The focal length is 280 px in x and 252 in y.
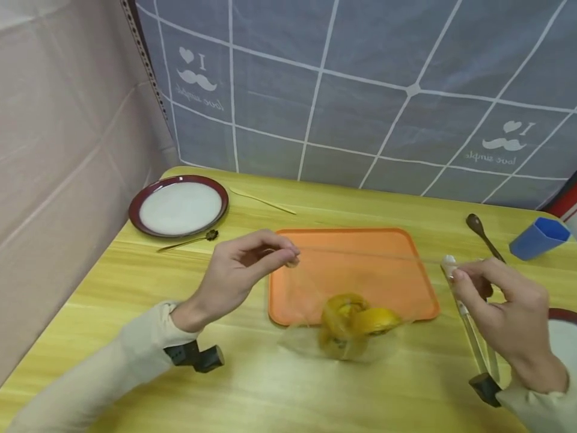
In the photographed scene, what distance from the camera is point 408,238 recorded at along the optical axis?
1.897 ft

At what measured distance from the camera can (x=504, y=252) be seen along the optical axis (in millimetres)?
567

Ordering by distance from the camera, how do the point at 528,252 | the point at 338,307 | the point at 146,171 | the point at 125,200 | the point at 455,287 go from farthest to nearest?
the point at 146,171
the point at 125,200
the point at 528,252
the point at 338,307
the point at 455,287

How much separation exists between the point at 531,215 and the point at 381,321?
1.905 ft

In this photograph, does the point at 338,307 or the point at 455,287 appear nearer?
the point at 455,287

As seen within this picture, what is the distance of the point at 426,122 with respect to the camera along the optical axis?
507mm

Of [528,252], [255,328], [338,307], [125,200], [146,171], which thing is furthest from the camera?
[146,171]

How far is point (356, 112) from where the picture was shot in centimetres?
50.6

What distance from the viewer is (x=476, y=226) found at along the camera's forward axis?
610mm

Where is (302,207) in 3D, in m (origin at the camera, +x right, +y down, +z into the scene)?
(0.032, -0.022, 0.634)

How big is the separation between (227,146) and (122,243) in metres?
0.313

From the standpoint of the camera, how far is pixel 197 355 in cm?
32.1

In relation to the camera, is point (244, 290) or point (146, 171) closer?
point (244, 290)

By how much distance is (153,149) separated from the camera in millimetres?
800

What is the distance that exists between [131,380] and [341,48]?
551 mm

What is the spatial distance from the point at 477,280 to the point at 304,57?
436mm

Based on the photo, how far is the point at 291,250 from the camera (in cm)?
28.4

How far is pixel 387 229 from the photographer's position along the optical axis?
0.594 metres

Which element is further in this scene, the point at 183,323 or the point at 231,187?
the point at 231,187

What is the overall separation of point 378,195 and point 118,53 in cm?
65.9

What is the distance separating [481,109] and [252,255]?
49.2cm

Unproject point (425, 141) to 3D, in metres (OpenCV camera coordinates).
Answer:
(0.272, -0.166, 0.542)

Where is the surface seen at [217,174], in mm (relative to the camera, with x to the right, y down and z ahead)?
(-179, -117, 723)
